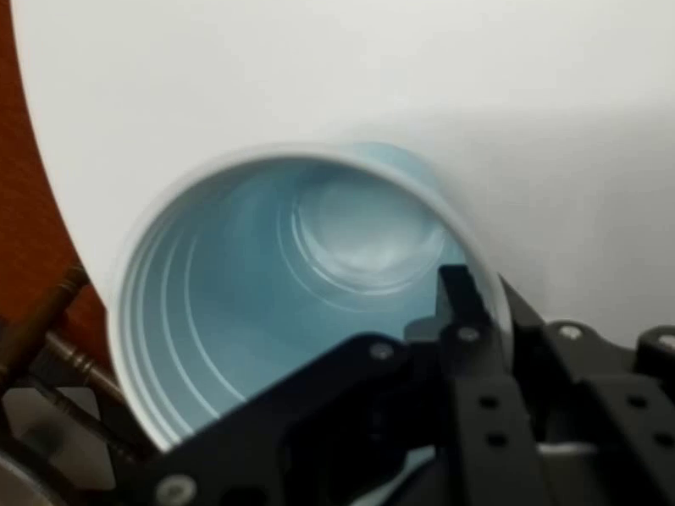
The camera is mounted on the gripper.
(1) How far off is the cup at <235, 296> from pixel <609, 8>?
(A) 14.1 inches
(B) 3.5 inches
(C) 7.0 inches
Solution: C
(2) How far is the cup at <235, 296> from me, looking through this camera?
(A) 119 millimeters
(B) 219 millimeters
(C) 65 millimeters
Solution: B
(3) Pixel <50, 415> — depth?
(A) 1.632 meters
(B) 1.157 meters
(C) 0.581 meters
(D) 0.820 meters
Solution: B
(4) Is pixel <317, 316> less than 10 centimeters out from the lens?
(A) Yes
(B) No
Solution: B
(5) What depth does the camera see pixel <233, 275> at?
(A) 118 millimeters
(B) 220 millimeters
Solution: B
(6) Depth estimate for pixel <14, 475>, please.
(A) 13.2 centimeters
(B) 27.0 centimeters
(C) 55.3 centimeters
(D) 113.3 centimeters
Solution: C
